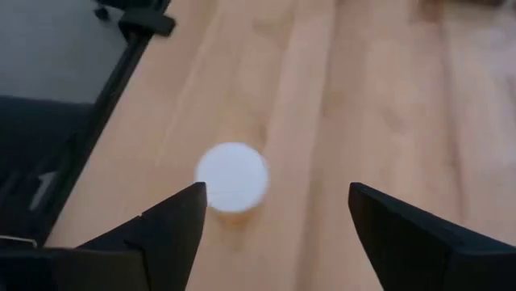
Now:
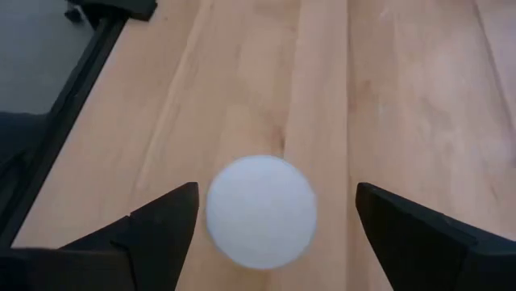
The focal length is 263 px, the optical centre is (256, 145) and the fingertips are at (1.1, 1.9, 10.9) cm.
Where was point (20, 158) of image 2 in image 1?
[73, 140]
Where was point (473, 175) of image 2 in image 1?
[417, 167]
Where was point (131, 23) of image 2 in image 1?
[155, 38]
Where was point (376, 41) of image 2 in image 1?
[353, 58]
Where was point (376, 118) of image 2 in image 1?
[342, 120]
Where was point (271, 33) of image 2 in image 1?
[265, 49]
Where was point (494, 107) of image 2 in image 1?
[445, 114]
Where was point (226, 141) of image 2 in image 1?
[222, 135]
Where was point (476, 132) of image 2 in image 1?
[426, 133]
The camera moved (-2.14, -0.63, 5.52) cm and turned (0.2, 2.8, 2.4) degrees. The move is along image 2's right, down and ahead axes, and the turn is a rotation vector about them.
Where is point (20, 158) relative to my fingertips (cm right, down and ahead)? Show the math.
Match in image 1: (73, 140)
Lens distortion: small
Without the rotation = (73, 140) rotated by (-0.2, -2.8, -2.4) degrees = (53, 149)
Shift in x = 53 - 20 = 33 px
Pixels from centre = 53 - 256 = -203 px
Depth = (focal length * move right - pixels from centre * move ahead) / shift = (263 * (-2.14) - (-203) * 5.52) / 33 = (-562.82 - (-1120.56)) / 33 = 557.74 / 33 = 16.9 cm
Right of the camera ~ -15.4 cm
Down from the camera ~ 0.8 cm
Offset = (right, down, depth) - fingertips = (-15.4, 0.8, 16.9) - (1.1, 1.9, 10.9) = (-16.5, -1.1, 6.0) cm
Would the fingertips close on that exact spot? no
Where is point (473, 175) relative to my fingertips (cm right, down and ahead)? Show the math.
Match in image 1: (417, 167)
Lens distortion: small
Without the rotation = (417, 167) rotated by (-0.2, -2.8, -2.4) degrees = (401, 161)
Shift in x = 401 - 473 = -72 px
Pixels from centre = 401 - 256 = 145 px
Depth = (focal length * move right - pixels from centre * move ahead) / shift = (263 * (-2.14) - 145 * 5.52) / (-72) = (-562.82 - 800.4) / (-72) = -1363.22 / (-72) = 18.9 cm
Right of the camera ~ 15.9 cm
Down from the camera ~ 2.1 cm
Offset = (right, down, depth) - fingertips = (15.9, 2.1, 18.9) - (1.1, 1.9, 10.9) = (14.8, 0.2, 8.0) cm
Would the fingertips close on that exact spot? no
